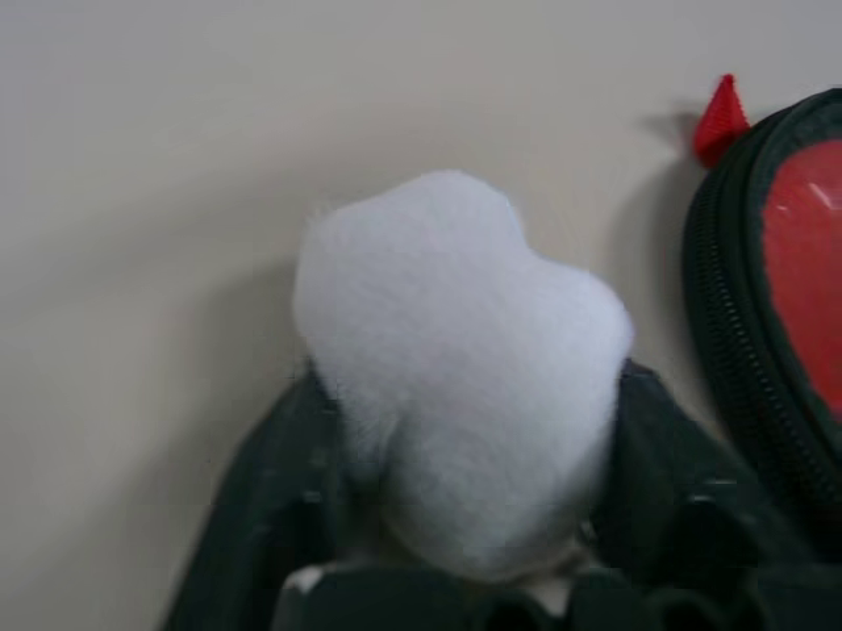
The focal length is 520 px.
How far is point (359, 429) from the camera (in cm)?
7.5
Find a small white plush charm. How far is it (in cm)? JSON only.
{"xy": [469, 354], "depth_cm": 7.1}
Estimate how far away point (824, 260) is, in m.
0.13
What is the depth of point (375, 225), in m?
0.08
